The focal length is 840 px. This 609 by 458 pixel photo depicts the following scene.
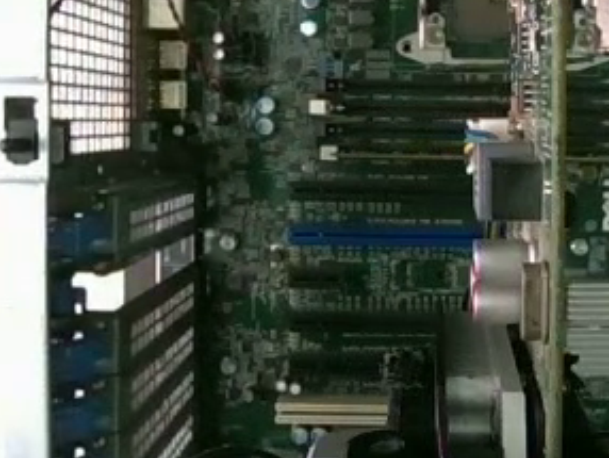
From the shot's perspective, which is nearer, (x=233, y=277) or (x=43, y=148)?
(x=43, y=148)

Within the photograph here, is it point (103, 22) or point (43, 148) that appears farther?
point (103, 22)

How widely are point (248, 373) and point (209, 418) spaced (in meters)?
0.03

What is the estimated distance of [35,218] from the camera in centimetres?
26.1

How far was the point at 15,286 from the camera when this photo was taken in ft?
0.87

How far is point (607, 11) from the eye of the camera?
35.7 cm

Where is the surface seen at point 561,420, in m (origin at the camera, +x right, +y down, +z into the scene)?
(0.034, 0.026, 0.111)

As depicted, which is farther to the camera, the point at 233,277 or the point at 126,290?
the point at 233,277

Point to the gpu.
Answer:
(550, 150)

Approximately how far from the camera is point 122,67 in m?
0.36

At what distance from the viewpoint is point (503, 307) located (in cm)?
13.1

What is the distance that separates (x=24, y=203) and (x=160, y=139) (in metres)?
0.14

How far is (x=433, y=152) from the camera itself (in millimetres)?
387

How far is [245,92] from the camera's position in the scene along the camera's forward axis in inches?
15.68

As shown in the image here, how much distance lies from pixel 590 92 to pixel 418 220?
3.96 inches

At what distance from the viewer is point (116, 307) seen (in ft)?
1.01

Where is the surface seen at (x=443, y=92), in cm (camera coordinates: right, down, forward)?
(6.5, -6.3, 38.3)

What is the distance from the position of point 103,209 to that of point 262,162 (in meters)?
0.11
